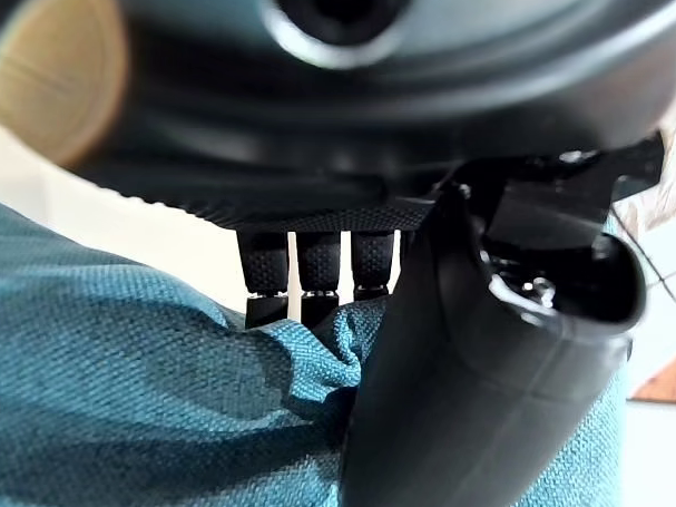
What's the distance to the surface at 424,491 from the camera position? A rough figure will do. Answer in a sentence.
The camera is 9 cm from the surface at 424,491.
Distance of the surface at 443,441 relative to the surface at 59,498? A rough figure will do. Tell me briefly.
About 10 cm, straight-line.
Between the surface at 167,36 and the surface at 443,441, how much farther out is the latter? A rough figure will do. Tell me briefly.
Roughly 2 cm farther from the camera.
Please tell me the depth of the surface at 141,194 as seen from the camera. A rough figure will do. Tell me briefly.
Close to 9 cm.
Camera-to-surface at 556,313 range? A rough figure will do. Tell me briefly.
About 6 cm from the camera.
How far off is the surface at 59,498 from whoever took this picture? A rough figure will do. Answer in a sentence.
Its depth is about 9 cm.
